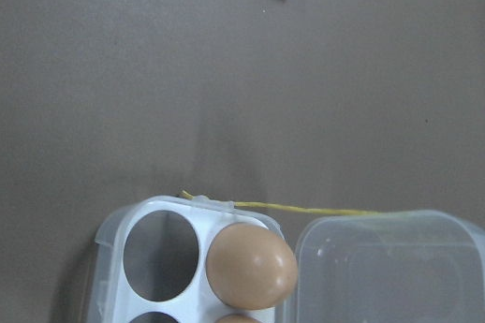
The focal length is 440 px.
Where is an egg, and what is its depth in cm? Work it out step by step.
Pixel: (250, 261)
Endpoints: (206, 266), (296, 266)
Size in pixels = 296 - 206 = 90 px
Actual size: about 4.4 cm
Distance from the camera = focal length * actual size / size in pixels = 440 * 4.4 / 90 = 21.5 cm
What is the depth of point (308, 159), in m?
0.322
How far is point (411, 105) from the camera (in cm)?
41.5
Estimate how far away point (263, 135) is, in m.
0.302
